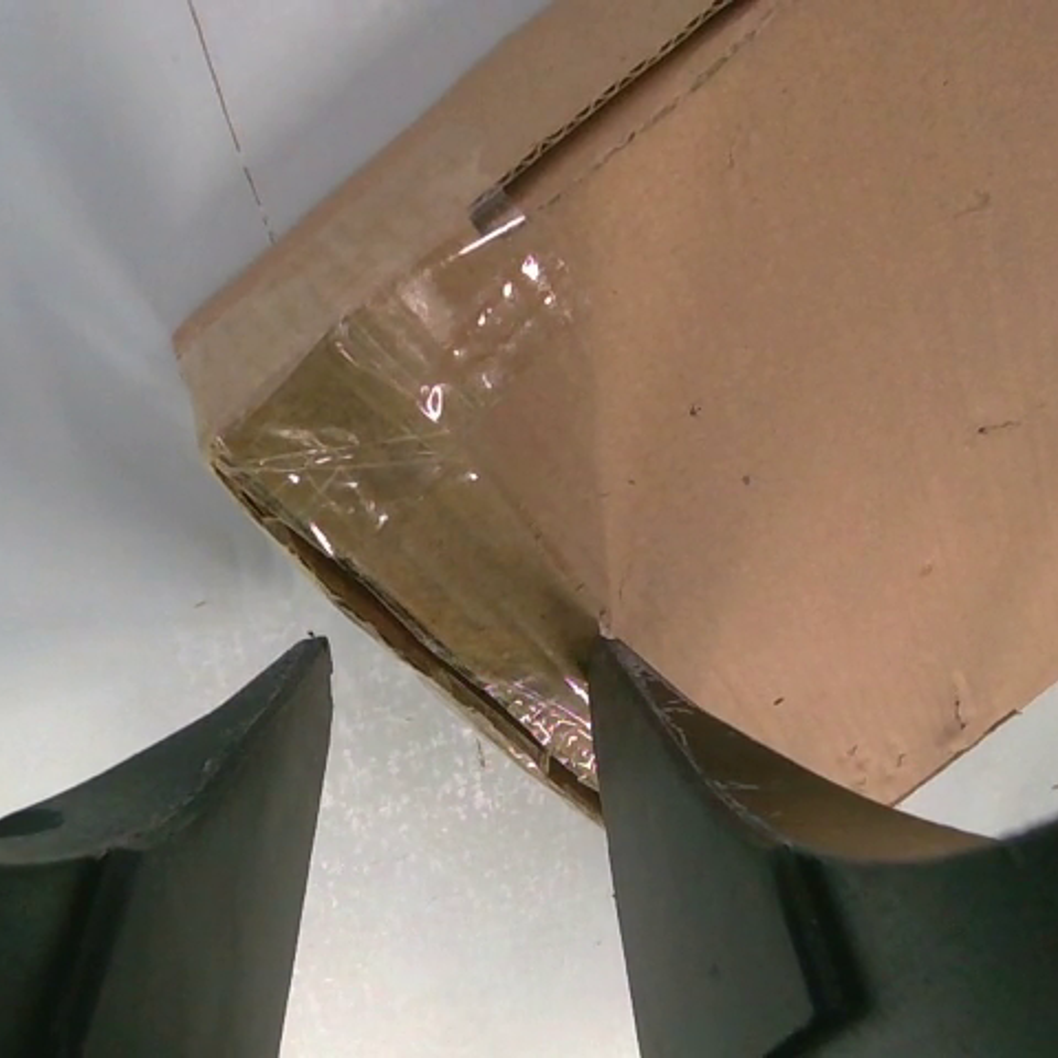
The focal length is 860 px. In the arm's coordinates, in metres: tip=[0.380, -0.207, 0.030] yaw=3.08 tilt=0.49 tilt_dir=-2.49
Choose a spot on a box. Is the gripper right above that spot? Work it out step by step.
Box: at (706, 342)
Spot straight below the gripper: (466, 644)
Offset right in the picture ≈ 0.034 m
Offset up in the picture ≈ 0.053 m
Picture right, in the arm's axes = (cos(yaw), sin(yaw)) = (cos(3.08), sin(3.08)) = (-0.998, 0.062)
Picture up, in the arm's axes = (-sin(yaw), cos(yaw)) = (-0.062, -0.998)
Move = offset right · picture right + offset up · picture up = 0.034 · (-0.998, 0.062) + 0.053 · (-0.062, -0.998) = (-0.037, -0.051) m
Target = tip + move = (0.380, -0.207) + (-0.037, -0.051) = (0.343, -0.258) m
Length of the move = √((-0.037)² + (-0.051)²) = 0.063 m
Lined up (within 0.02 m)? 0.063 ≥ 0.02, so no
